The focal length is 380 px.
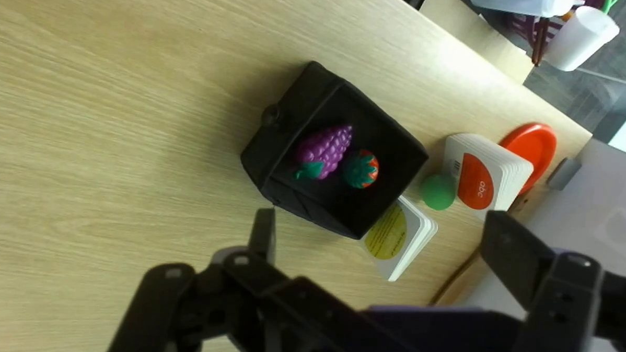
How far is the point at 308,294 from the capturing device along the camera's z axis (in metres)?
0.092

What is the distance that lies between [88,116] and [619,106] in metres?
2.423

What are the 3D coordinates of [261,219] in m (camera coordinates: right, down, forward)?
(-0.020, 0.016, 0.145)

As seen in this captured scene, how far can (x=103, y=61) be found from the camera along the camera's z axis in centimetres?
32.7

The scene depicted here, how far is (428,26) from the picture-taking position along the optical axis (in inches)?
16.99

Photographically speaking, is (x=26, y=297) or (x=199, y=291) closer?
(x=199, y=291)

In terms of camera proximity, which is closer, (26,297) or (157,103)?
(157,103)

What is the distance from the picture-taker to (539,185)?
0.705m

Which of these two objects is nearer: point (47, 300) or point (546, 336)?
point (546, 336)

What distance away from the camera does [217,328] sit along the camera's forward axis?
0.115m

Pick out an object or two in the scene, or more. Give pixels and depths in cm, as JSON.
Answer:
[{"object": "thicker book", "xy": [478, 175], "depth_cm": 50.5}, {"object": "strawberry plush", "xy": [368, 168], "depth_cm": 44.8}, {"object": "green ball", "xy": [437, 192], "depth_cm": 54.5}, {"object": "grape", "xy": [326, 147], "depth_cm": 41.1}]

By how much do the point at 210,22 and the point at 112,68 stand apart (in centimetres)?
9.4

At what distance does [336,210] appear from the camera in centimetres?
50.8

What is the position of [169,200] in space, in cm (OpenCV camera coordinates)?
(-15.7, 2.7, 41.9)

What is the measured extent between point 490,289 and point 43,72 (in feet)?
2.698

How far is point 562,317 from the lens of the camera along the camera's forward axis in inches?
3.35

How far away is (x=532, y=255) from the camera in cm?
12.8

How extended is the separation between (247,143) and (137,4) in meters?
0.166
